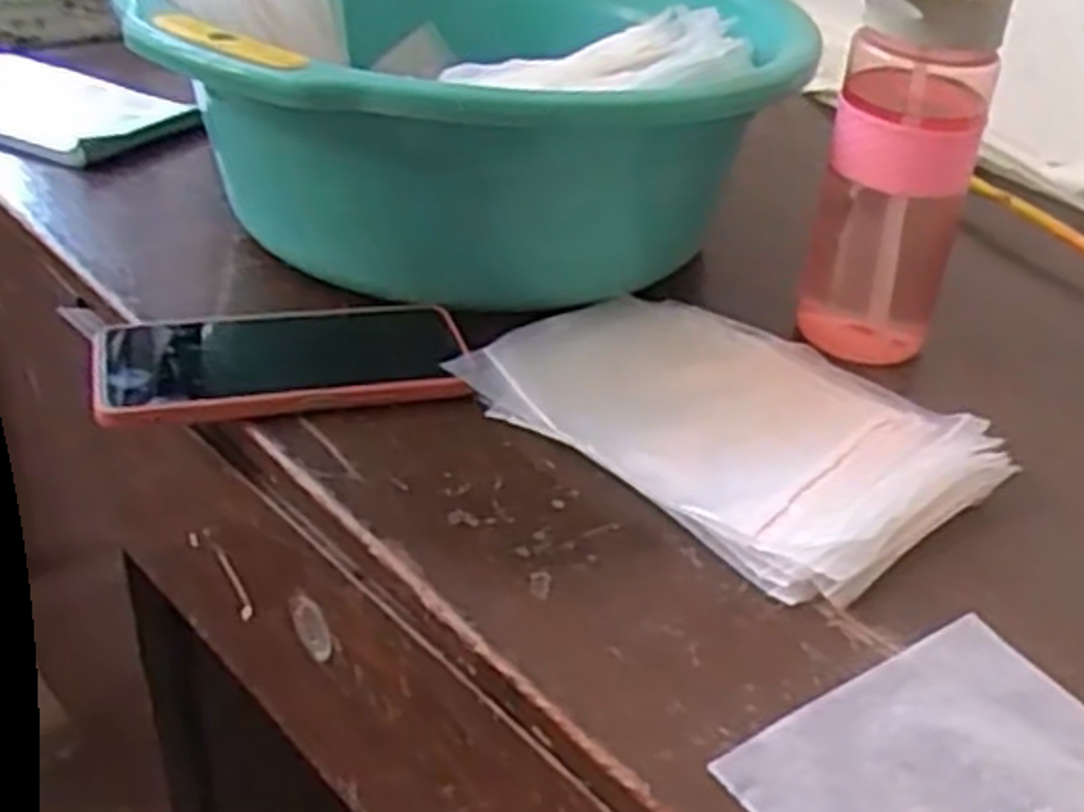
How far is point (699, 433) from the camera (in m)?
0.543
